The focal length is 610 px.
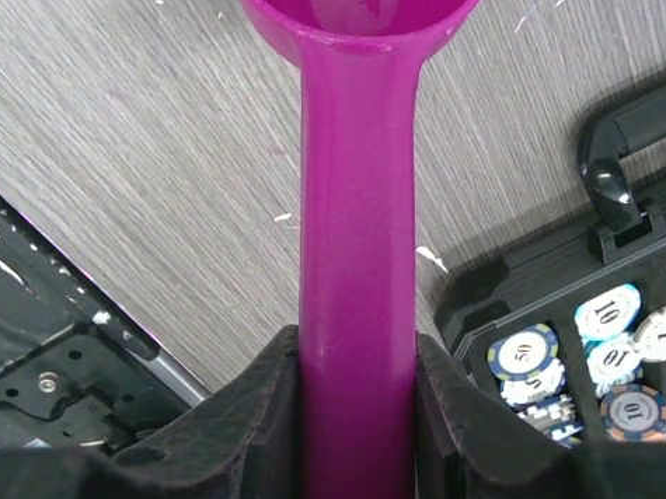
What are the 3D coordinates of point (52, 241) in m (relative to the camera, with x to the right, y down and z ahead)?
(-0.131, -0.003, 0.293)

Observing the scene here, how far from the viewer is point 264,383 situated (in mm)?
102

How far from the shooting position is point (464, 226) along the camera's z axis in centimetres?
33.2

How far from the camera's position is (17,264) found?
0.968 ft

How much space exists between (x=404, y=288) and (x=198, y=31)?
0.186 m

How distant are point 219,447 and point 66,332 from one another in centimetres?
27.2

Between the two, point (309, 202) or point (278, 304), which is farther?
point (278, 304)

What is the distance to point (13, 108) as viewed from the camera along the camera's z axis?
25.9 centimetres

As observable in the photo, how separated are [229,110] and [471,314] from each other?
0.515ft

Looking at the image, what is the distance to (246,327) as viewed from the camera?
34.1 centimetres

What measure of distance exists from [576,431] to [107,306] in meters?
0.283

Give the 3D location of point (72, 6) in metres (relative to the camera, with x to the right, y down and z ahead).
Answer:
(-0.101, -0.094, 0.243)

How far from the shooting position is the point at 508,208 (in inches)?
13.05

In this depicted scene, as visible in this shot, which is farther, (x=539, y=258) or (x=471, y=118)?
(x=539, y=258)

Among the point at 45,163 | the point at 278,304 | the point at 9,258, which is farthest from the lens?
the point at 278,304

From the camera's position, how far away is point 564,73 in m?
0.295

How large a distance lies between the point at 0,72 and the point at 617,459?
276 mm

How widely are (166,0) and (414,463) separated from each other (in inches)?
8.31

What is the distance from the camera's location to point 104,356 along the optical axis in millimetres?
326

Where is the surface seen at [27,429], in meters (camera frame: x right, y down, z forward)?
(-0.167, 0.099, 0.339)

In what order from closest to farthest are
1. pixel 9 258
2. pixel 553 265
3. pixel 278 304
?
pixel 9 258
pixel 553 265
pixel 278 304

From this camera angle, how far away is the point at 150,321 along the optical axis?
32.7 cm

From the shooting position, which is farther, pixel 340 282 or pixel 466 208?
pixel 466 208
